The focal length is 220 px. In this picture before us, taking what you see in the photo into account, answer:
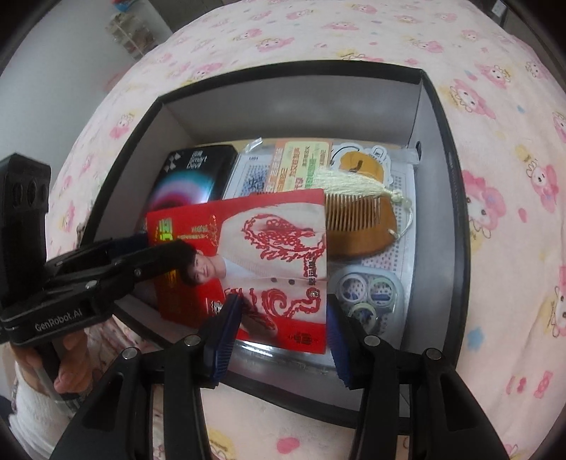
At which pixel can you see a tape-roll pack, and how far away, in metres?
[368,294], 0.129 metres

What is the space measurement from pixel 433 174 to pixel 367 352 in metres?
0.125

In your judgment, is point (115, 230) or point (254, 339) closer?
point (254, 339)

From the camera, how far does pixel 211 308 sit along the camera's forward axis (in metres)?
0.132

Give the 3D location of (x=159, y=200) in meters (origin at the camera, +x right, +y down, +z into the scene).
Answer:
(-0.139, -0.047, 0.220)

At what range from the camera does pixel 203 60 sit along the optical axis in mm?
379

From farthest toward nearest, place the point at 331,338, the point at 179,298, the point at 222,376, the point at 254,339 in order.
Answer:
the point at 179,298
the point at 254,339
the point at 331,338
the point at 222,376

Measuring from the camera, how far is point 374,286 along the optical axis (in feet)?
0.425

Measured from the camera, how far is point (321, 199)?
103mm

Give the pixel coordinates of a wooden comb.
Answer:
(357, 226)

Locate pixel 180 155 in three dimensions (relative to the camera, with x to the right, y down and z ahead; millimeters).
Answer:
(-122, -106, 234)

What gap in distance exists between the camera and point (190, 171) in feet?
0.714

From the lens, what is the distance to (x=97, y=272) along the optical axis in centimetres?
8.4

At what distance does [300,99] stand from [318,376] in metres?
0.236

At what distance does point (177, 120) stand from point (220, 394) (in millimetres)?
318

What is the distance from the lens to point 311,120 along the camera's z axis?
204mm

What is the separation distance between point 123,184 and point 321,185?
209mm

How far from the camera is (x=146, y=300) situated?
0.174m

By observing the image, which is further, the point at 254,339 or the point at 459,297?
the point at 254,339
